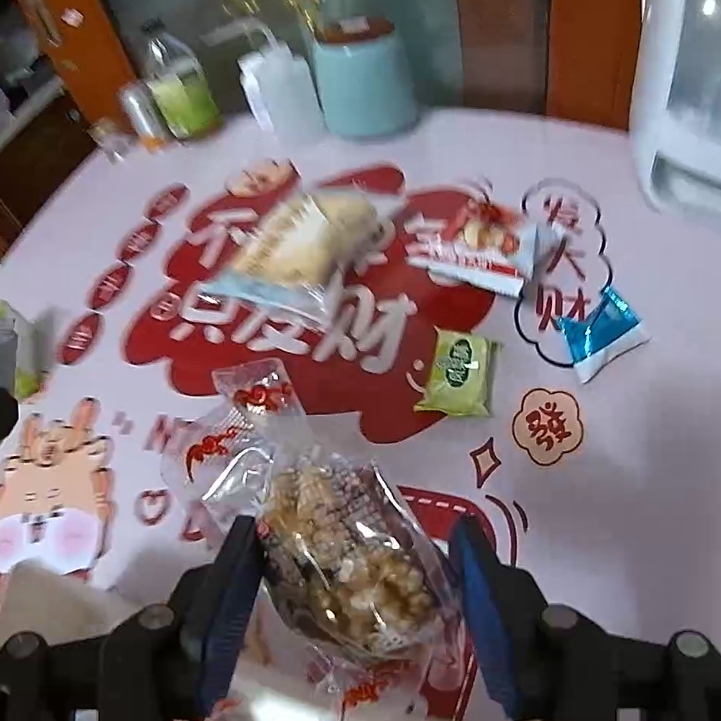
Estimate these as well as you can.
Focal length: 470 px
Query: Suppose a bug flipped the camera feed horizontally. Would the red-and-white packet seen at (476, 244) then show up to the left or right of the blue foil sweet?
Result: right
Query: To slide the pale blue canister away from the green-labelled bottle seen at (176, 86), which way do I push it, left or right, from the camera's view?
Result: right
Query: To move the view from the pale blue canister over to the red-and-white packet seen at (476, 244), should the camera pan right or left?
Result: right
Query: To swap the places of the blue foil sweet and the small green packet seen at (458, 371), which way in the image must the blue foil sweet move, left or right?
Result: left
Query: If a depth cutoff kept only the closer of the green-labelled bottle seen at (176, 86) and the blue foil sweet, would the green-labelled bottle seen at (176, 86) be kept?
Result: no
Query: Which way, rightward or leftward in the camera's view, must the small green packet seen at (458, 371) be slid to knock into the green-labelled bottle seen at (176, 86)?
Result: leftward
